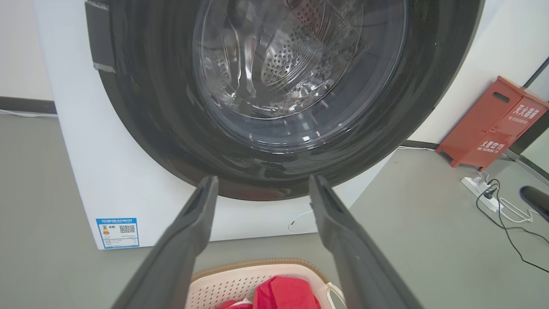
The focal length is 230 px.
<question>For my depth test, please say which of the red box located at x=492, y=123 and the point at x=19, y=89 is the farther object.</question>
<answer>the red box located at x=492, y=123</answer>
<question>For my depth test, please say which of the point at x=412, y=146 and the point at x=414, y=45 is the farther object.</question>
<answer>the point at x=412, y=146</answer>
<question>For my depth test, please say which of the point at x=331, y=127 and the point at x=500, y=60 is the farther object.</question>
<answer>the point at x=500, y=60</answer>
